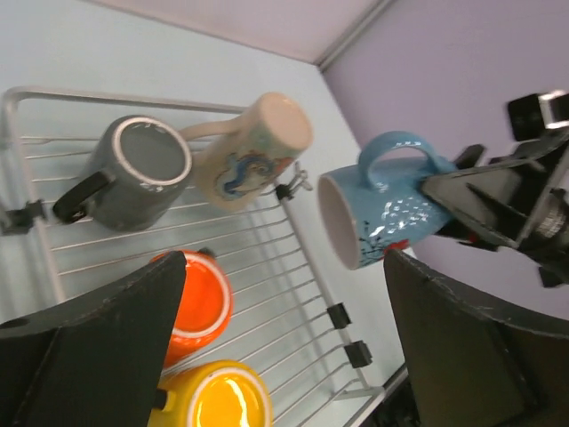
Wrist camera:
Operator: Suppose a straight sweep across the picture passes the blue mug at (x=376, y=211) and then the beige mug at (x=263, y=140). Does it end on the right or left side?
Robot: left
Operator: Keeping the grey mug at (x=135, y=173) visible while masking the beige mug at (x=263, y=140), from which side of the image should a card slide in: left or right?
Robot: right
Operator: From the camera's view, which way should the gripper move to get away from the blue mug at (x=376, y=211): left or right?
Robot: left
